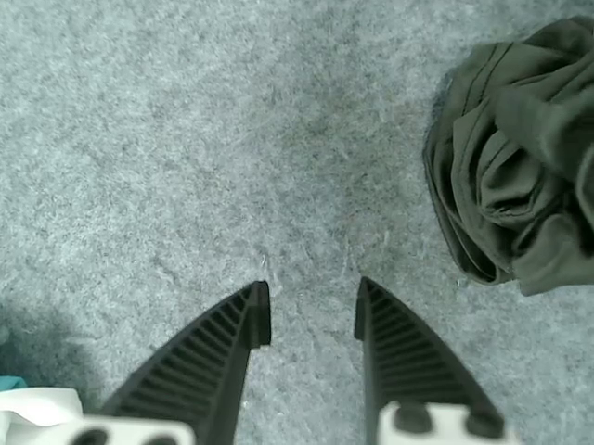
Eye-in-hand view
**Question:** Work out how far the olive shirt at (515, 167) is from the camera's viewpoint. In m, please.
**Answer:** 0.158 m

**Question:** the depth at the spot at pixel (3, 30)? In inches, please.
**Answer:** 10.2 in

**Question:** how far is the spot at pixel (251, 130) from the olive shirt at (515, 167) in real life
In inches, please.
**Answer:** 5.5 in

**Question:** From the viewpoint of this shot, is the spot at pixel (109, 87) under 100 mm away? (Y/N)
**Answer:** N

